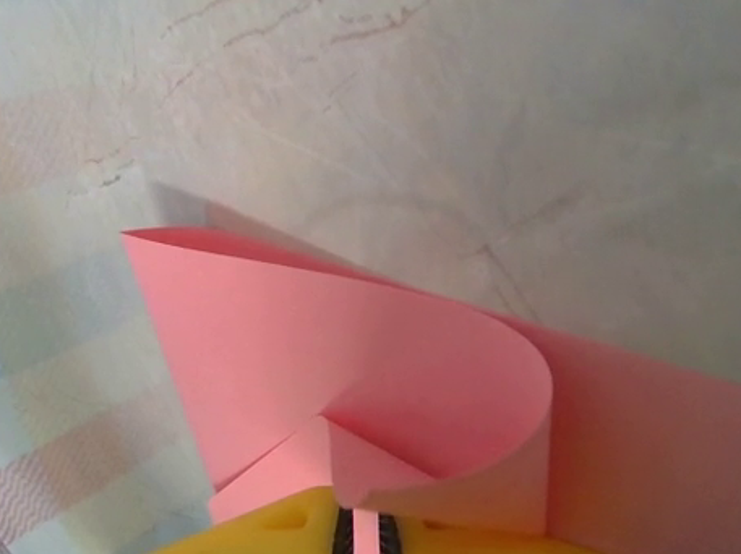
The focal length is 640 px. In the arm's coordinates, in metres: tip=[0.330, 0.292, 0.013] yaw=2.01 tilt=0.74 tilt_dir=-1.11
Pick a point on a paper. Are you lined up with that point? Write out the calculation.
Paper: at (676, 470)
Going straight down, the gripper lands at: (367, 517)
Error right in the picture ≈ 0.037 m
Error up in the picture ≈ 0.031 m
Picture right, in the arm's axes = (cos(yaw), sin(yaw)) = (cos(2.01), sin(2.01)) = (-0.425, 0.905)
Picture up, in the arm's axes = (-sin(yaw), cos(yaw)) = (-0.905, -0.425)
Move = error right · picture right + error up · picture up = 0.037 · (-0.425, 0.905) + 0.031 · (-0.905, -0.425) = (-0.044, 0.020) m
Target = tip + move = (0.330, 0.292) + (-0.044, 0.020) = (0.286, 0.312) m
Length of the move = √((-0.044)² + 0.020²) = 0.048 m
Lined up (within 0.02 m)? 0.048 ≥ 0.02, so no
